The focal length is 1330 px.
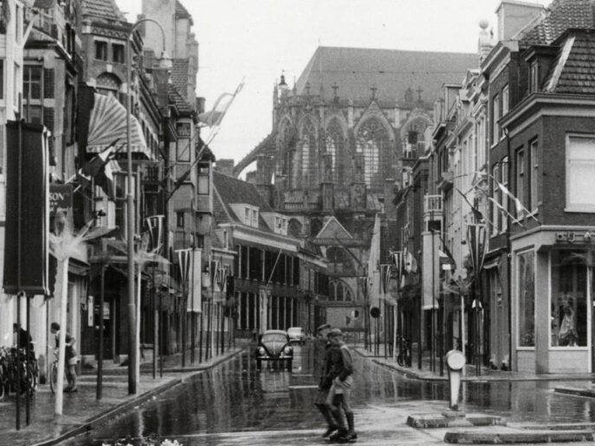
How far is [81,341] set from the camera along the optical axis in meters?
43.4

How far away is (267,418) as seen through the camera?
23203 millimetres

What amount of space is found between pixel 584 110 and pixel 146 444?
29696mm

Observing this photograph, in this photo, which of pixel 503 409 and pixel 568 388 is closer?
pixel 503 409

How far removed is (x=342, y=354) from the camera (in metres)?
19.8

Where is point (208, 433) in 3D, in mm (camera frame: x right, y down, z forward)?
(-1340, 3173, 20047)

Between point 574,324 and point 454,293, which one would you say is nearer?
point 574,324

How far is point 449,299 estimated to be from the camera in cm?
5469

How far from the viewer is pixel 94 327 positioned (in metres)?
45.6

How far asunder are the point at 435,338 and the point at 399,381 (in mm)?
11430

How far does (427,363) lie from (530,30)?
14.0 m

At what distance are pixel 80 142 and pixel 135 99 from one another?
14.1 meters

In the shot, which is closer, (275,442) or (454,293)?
(275,442)

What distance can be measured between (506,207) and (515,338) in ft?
16.7

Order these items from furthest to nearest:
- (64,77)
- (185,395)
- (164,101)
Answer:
(164,101)
(64,77)
(185,395)

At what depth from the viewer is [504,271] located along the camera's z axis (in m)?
46.8

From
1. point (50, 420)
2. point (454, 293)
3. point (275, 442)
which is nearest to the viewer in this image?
point (275, 442)

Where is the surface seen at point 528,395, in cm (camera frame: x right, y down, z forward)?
(518, 388, 2981)

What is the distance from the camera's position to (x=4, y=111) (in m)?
28.1

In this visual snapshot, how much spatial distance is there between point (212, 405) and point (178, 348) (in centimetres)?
4516

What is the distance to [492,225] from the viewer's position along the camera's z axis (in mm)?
49216

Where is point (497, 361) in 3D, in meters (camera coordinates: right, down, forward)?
(7.02, 4.84, 46.59)

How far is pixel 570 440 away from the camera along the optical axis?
1786 centimetres
